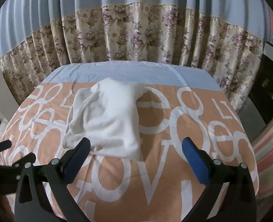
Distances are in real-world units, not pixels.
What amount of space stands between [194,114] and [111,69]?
441 millimetres

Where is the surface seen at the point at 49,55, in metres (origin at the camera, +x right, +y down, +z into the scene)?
(-0.811, -0.505, 0.698)

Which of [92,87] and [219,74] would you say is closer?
[92,87]

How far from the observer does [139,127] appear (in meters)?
0.30

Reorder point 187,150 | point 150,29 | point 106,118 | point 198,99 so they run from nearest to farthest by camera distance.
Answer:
point 187,150 < point 106,118 < point 198,99 < point 150,29

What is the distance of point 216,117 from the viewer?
31.2 cm

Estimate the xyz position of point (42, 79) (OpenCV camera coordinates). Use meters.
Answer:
(-1.120, -0.364, 0.948)

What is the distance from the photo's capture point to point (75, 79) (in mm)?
477

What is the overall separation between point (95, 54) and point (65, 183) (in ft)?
3.03

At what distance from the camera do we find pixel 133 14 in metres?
0.51

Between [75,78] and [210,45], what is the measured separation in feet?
2.83

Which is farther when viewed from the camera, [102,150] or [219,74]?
[219,74]

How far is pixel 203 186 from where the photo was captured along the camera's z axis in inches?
6.72

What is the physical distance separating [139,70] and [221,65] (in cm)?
65.1

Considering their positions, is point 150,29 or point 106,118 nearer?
point 106,118

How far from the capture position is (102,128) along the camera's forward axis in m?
0.25

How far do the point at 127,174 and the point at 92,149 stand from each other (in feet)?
0.30

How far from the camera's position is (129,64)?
571 millimetres

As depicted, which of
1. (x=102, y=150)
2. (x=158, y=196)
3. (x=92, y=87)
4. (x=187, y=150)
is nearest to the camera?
(x=187, y=150)

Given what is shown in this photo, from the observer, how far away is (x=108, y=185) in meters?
0.18

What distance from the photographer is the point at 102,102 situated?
0.953ft

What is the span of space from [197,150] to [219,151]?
23.7 centimetres

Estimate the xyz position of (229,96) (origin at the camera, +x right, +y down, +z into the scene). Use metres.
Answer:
(0.765, -0.114, 0.676)
